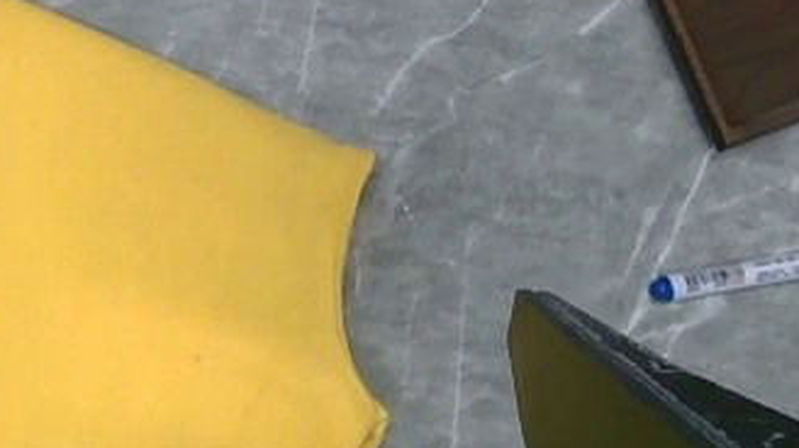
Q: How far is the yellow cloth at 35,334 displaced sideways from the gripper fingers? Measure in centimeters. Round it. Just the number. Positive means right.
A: -9
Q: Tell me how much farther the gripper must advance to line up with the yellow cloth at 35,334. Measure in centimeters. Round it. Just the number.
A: 11
